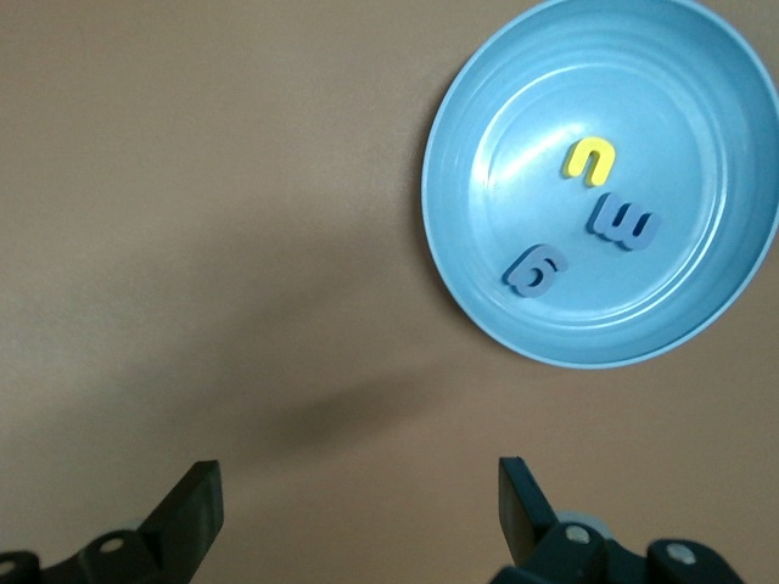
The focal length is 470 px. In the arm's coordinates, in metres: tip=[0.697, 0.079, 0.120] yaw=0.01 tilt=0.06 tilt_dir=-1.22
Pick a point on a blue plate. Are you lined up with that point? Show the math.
Blue plate: pixel (590, 262)
Spot straight below the gripper: (368, 358)
Gap right in the image ≈ 0.132 m
Gap up in the image ≈ 0.057 m
Image right, in the arm's axes = (cos(yaw), sin(yaw)) = (cos(0.01), sin(0.01)) = (1.000, 0.010)
Image up, in the arm's axes = (-sin(yaw), cos(yaw)) = (-0.010, 1.000)
Move = gap right × image right + gap up × image up = 0.132 × (1.000, 0.010) + 0.057 × (-0.010, 1.000) = (0.131, 0.058) m
Target = tip + move = (0.697, 0.079) + (0.131, 0.058) = (0.828, 0.137) m
Length of the move = √(0.131² + 0.058²) = 0.143 m
Lined up (within 0.02 m)? 0.143 ≥ 0.02, so no
